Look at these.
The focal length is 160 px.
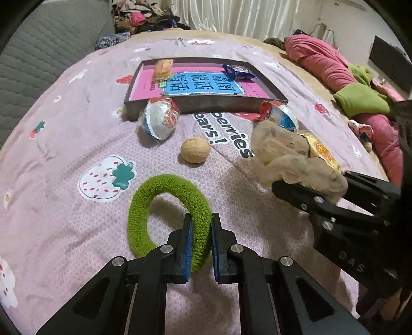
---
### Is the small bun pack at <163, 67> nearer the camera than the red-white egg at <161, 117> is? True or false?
false

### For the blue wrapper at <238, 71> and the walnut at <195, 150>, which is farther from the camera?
the blue wrapper

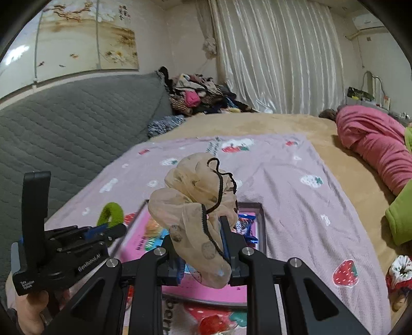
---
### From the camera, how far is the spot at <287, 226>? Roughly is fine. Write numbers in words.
twelve inches

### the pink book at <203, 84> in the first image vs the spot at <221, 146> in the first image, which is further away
the pink book at <203, 84> in the first image

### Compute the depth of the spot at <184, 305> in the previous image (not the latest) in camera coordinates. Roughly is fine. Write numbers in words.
four inches

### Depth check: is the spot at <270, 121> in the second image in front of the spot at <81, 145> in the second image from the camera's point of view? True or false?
false

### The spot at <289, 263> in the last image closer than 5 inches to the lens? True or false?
true

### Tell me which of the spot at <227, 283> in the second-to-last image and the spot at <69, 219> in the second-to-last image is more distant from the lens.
the spot at <69, 219> in the second-to-last image

